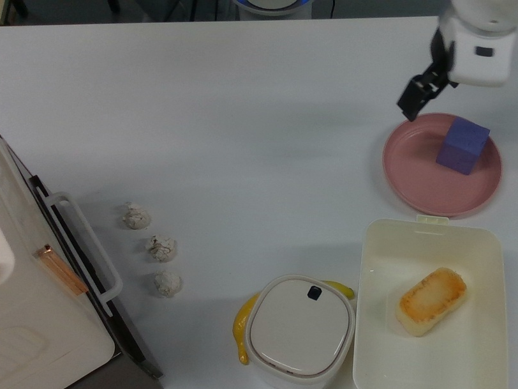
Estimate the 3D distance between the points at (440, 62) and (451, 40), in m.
0.067
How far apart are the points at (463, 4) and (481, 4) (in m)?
0.023
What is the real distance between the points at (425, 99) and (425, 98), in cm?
0.2
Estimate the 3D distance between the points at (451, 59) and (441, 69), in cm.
8.3
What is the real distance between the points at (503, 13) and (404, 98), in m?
0.193
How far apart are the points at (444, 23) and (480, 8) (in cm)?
6.1
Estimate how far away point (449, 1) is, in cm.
64.0
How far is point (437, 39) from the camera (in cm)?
70.0
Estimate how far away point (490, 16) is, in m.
0.610
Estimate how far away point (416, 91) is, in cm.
73.7
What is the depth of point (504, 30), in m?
0.630
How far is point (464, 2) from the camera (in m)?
0.615
